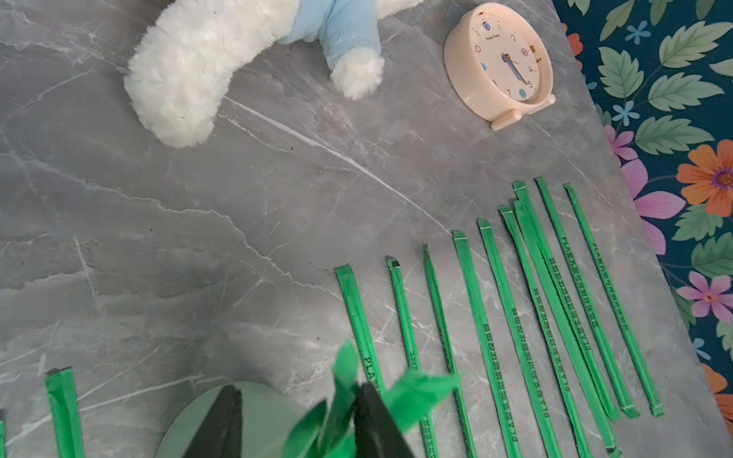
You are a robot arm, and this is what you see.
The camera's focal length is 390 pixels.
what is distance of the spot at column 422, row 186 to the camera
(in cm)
38.0cm

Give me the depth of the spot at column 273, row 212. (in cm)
29.4cm

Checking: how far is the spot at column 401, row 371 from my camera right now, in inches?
12.8in

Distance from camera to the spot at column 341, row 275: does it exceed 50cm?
no

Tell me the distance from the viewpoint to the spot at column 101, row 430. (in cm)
21.3cm

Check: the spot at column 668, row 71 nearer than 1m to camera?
yes

